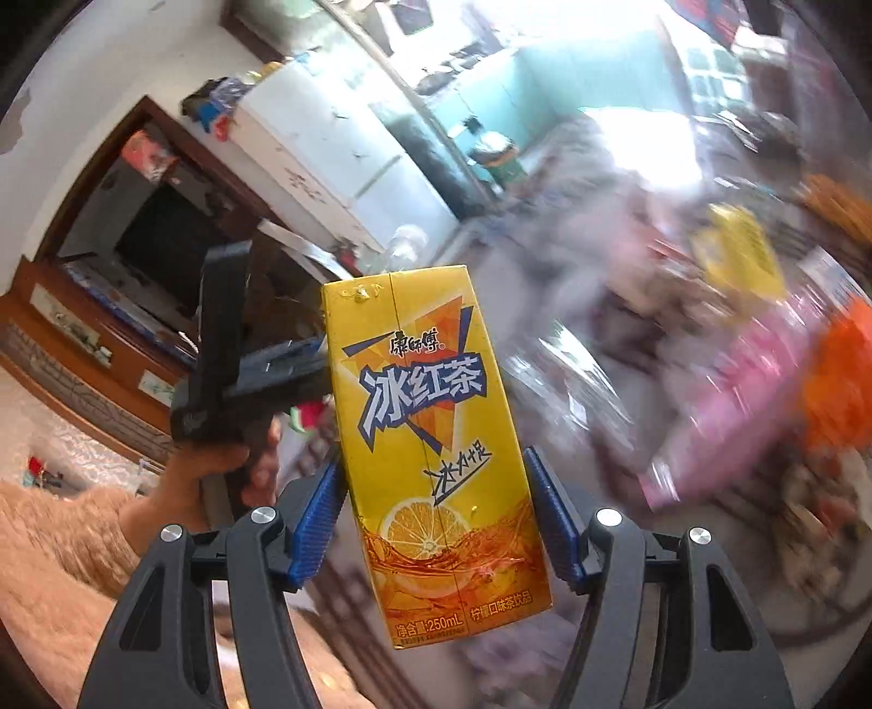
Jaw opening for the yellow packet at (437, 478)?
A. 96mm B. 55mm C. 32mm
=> B.
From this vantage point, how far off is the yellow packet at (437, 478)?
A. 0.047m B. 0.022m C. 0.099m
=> C.
